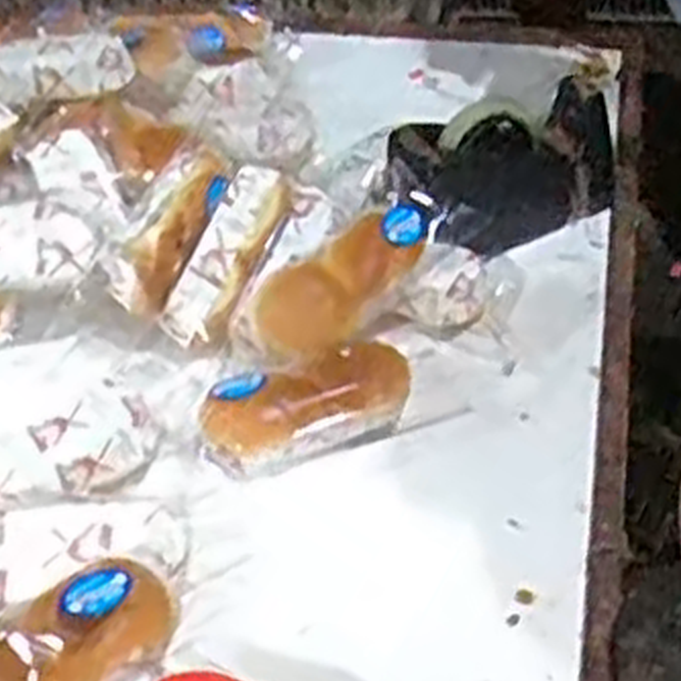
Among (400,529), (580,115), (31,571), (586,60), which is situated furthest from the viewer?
(586,60)

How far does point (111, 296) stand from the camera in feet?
3.027

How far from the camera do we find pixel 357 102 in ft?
4.076

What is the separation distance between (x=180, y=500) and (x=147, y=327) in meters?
0.168

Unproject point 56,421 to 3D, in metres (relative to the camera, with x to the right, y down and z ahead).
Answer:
(-0.187, 0.052, 0.796)

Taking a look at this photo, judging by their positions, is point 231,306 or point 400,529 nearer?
point 400,529

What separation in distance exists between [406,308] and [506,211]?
0.162 m

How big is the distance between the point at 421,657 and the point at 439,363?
0.792ft

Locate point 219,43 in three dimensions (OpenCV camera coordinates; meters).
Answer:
(-0.129, -0.314, 1.222)

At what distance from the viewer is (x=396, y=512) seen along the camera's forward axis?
78.7 cm

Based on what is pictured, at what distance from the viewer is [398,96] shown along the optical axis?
4.014 ft

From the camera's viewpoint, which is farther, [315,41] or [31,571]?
[315,41]

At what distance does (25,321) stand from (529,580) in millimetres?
431

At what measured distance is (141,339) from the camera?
91.5 centimetres

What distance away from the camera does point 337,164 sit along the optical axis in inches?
41.06

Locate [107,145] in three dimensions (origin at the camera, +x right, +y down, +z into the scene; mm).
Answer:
(-195, -163, 983)

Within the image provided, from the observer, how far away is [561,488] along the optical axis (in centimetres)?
79.5

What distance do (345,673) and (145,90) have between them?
64.2 centimetres

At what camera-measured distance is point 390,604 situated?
2.404 ft

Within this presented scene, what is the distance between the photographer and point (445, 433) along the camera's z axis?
0.842 m

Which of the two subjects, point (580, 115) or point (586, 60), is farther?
point (586, 60)

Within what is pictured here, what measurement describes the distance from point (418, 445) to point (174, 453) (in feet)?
0.554

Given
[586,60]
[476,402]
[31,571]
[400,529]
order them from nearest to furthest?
[31,571], [400,529], [476,402], [586,60]
